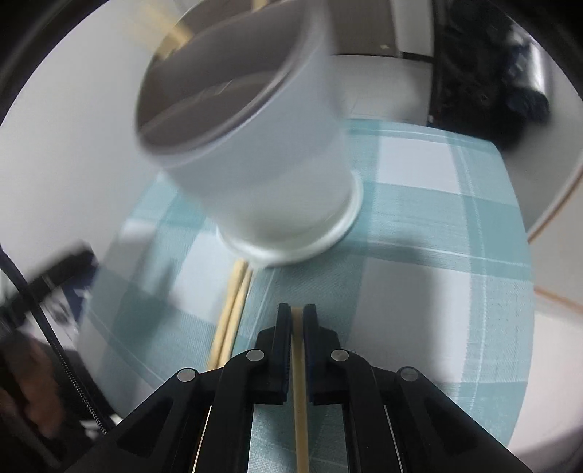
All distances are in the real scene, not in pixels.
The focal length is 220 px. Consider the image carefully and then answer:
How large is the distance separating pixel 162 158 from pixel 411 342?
0.513ft

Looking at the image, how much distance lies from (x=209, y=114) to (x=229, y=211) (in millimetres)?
49

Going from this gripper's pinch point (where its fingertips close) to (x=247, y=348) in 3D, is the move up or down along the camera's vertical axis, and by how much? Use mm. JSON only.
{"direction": "down", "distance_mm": 25}

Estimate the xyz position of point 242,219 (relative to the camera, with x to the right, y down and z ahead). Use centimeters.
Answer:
(-2.9, -1.7, 11.7)

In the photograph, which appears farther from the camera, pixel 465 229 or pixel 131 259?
pixel 131 259

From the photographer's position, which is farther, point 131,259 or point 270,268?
point 131,259

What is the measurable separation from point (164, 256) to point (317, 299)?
0.499ft

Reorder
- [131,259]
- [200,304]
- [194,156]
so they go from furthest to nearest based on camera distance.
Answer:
[131,259]
[200,304]
[194,156]

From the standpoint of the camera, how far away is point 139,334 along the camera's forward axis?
15.4 centimetres

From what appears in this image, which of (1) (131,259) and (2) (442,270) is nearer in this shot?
(2) (442,270)

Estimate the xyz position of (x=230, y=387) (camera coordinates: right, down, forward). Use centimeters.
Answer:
(-2.2, 4.3, 6.0)

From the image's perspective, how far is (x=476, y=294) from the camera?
11.0cm

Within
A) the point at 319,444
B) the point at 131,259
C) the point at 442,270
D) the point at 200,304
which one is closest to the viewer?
the point at 319,444

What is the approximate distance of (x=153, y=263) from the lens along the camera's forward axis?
18.9cm

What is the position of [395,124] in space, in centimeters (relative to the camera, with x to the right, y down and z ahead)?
(11.2, -14.6, 20.9)

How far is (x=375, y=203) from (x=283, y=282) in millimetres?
91

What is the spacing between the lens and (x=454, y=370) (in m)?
0.094

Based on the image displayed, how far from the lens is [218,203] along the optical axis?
0.102m

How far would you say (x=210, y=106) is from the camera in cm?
7.8

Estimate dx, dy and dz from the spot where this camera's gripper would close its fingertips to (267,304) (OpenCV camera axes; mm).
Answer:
(-21, -2, 15)

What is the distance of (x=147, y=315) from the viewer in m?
0.162

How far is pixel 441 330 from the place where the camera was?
0.356ft

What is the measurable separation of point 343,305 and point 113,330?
22.5 centimetres

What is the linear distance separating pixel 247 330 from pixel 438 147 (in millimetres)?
240

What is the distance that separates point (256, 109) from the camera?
6.0 centimetres

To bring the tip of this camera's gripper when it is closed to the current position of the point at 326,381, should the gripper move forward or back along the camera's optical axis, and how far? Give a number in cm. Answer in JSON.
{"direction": "back", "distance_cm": 6.1}

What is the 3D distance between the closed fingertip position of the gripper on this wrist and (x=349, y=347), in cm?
3.6
